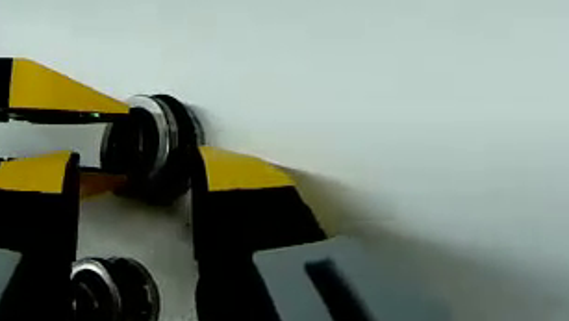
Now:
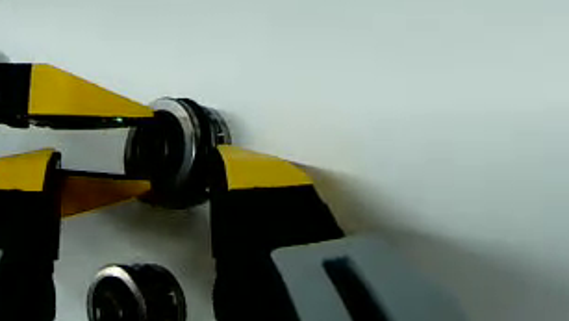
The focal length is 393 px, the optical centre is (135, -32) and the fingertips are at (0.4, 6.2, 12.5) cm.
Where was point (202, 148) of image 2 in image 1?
[181, 146]
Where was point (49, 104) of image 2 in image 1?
[28, 99]
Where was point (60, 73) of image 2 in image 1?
[40, 68]
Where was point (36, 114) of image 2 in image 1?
[16, 107]
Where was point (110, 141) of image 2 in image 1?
[87, 136]
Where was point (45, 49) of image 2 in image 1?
[23, 44]
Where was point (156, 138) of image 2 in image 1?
[131, 134]
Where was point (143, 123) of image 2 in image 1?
[119, 119]
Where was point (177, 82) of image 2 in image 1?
[157, 77]
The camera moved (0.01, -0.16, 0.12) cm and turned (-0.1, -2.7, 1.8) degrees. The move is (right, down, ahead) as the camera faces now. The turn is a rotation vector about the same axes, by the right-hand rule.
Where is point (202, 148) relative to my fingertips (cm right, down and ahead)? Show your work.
Match in image 1: (181, 146)
Lens distortion: too large to triangulate
Depth by eye: about 12.0 cm
Right of the camera: about 2.3 cm
Down from the camera: about 6.0 cm
From the fingertips = (right, down, depth) - fingertips = (2.3, 6.0, 12.0) - (0.4, 6.2, 12.5) = (1.9, -0.2, -0.5) cm
Is that point where the fingertips would close? yes
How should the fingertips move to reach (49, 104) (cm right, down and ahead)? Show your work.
Match in image 1: (28, 99)
Lens distortion: small
Without the rotation = (28, 99) rotated by (0.1, 2.7, -1.8) degrees = (52, 100)
Shift in y = 100 - 104 = -4 px, too small to triangulate
Depth by eye: about 13.3 cm
Right of the camera: about -3.1 cm
Down from the camera: about 4.9 cm
From the fingertips = (right, down, depth) - fingertips = (-3.1, 4.9, 13.3) - (0.4, 6.2, 12.5) = (-3.5, -1.3, 0.8) cm
Is that point where the fingertips would close? maybe
